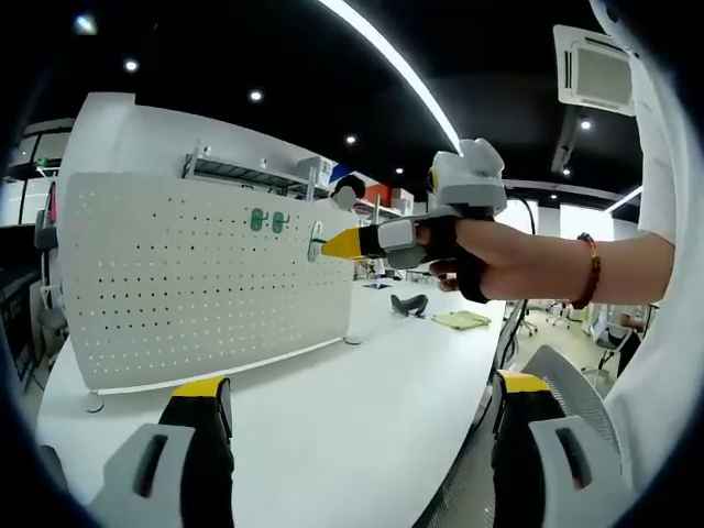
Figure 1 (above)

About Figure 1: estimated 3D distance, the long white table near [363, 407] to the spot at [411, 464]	15.1cm
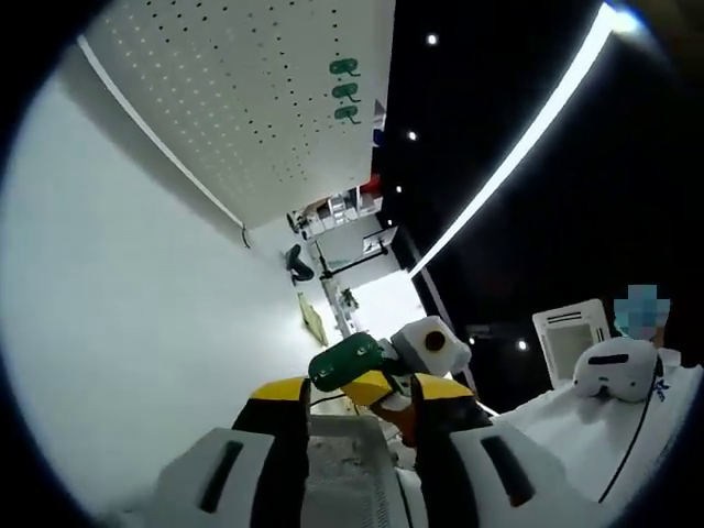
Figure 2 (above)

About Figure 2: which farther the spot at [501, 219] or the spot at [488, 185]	the spot at [501, 219]
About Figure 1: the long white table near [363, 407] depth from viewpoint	36.0cm
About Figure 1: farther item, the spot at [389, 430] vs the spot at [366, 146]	the spot at [366, 146]
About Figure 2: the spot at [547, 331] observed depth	173.1cm
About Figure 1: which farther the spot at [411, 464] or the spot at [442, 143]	the spot at [442, 143]
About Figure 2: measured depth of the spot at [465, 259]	366.4cm
